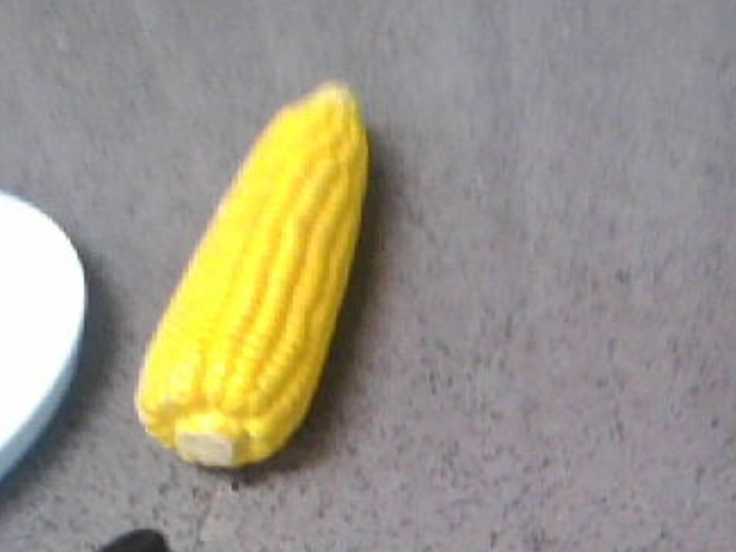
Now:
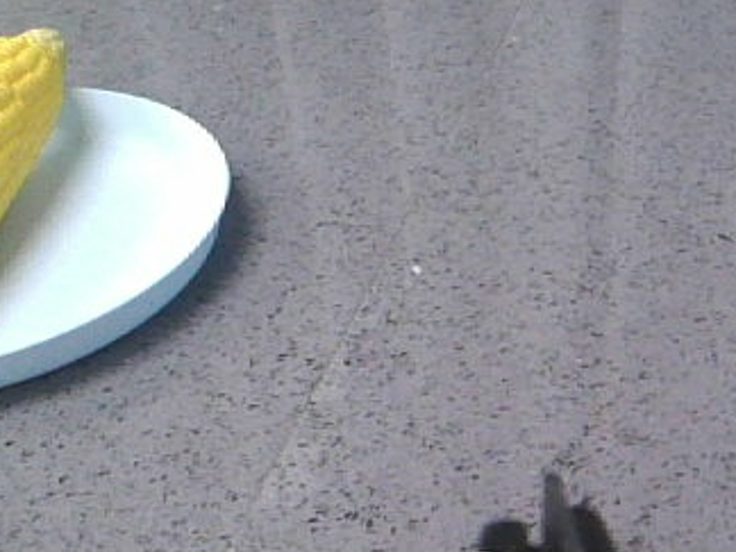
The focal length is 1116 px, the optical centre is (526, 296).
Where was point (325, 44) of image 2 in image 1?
[183, 78]
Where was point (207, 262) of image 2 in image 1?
[77, 377]
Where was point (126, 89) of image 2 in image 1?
out of view
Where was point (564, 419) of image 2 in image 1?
[469, 525]
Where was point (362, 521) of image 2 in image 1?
out of view
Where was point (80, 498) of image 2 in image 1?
out of view
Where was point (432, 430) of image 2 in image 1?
out of view
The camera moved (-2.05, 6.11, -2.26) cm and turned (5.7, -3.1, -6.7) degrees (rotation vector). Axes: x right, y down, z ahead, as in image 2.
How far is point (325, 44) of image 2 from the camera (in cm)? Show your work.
Match in image 1: (183, 78)
Lens distortion: small
Without the rotation = (183, 78) rotated by (-5.7, 3.1, 6.7) degrees = (273, 160)
Disparity in y = 160 - 44 = 116 px
Pixels from centre = 160 - 296 = -136 px
Depth = (focal length × move down - pixels from centre × move ahead) / disparity = (1116 × 6.11 - (-136) × (-2.26)) / 116 = (6818.76 - 307.36) / 116 = 6511.4 / 116 = 56.1 cm
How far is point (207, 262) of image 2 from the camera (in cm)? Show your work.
Match in image 1: (77, 377)
Lens distortion: small
Without the rotation = (77, 377) rotated by (-5.7, 3.1, 6.7) degrees = (129, 438)
Disparity in y = 438 - 262 = 176 px
Pixels from centre = 438 - 296 = 142 px
Depth = (focal length × move down - pixels from centre × move ahead) / disparity = (1116 × 6.11 - 142 × (-2.26)) / 176 = (6818.76 - (-320.92)) / 176 = 7139.68 / 176 = 40.6 cm
